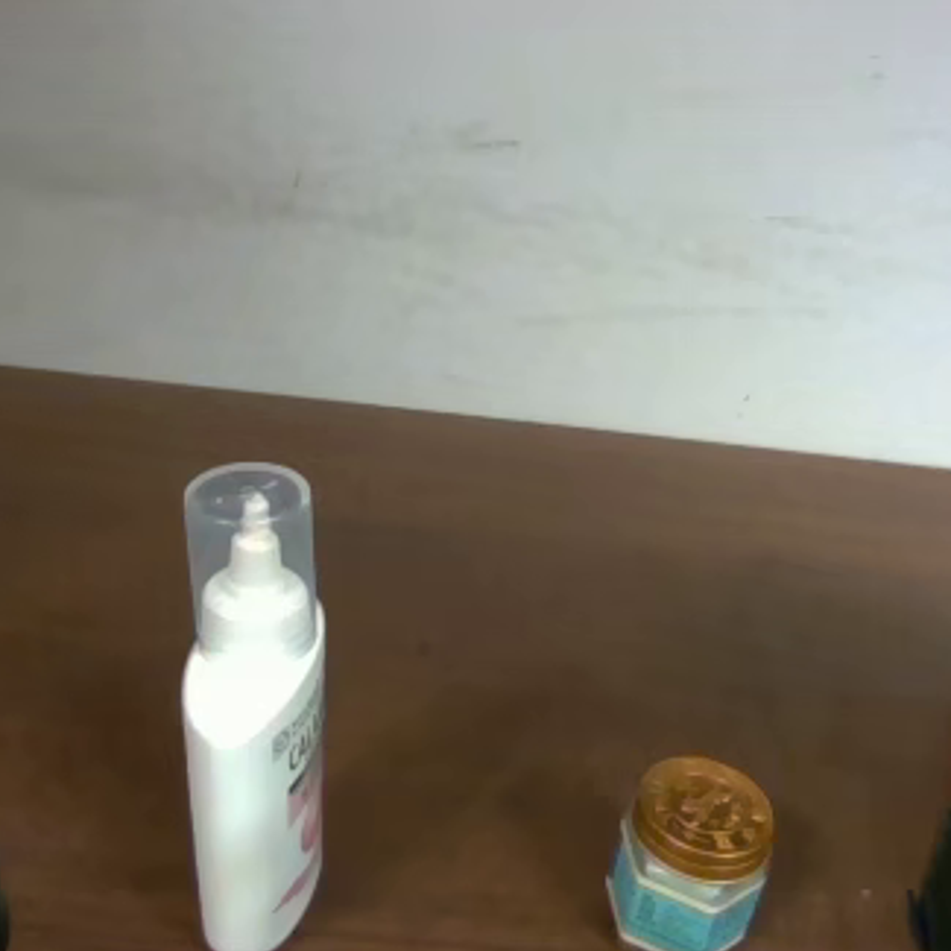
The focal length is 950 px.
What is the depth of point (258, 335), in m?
0.620
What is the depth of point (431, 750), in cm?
35.3
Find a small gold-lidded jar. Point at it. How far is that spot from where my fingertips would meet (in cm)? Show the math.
Where the fingertips would meet: at (463, 865), depth ≈ 9.5 cm
Small gold-lidded jar: at (686, 879), depth ≈ 26.3 cm
Ahead = object depth − fingertip depth = 26.3 − 9.5 = 16.8 cm
Right of the fingertips ≈ 6.0 cm
Down from the fingertips ≈ 6.4 cm
Total distance = √(ahead² + right² + down²) = √(16.8² + 6.0² + 6.4²) = 19.0 cm
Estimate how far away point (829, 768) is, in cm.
36.6
